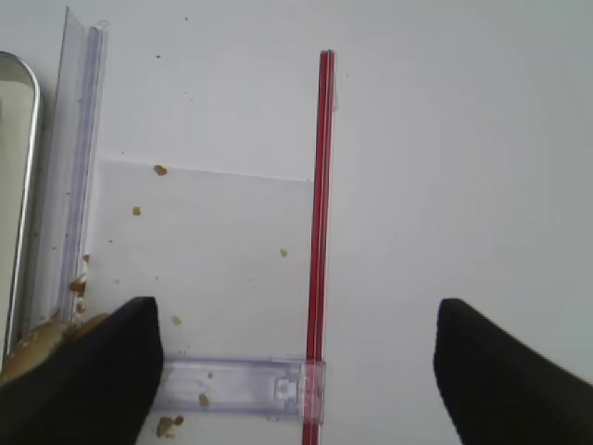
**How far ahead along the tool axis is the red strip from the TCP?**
About 248mm

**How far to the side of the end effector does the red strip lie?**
Right: 23mm

